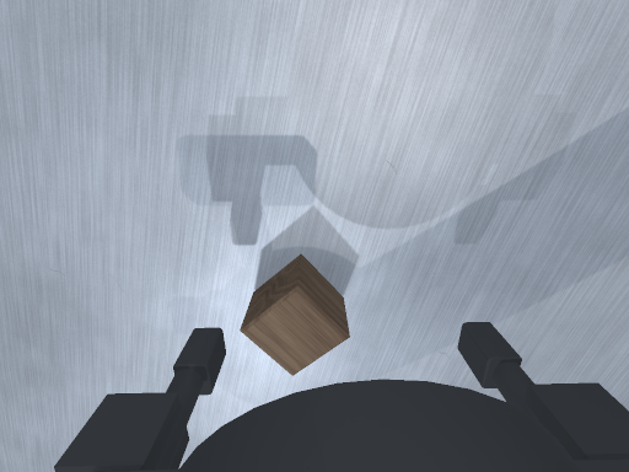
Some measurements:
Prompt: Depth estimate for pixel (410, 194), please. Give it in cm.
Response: approximately 12.9cm

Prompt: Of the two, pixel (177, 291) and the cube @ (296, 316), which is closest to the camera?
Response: the cube @ (296, 316)

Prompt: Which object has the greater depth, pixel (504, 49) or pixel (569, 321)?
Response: pixel (569, 321)

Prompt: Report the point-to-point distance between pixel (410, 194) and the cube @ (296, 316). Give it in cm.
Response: approximately 7.0cm

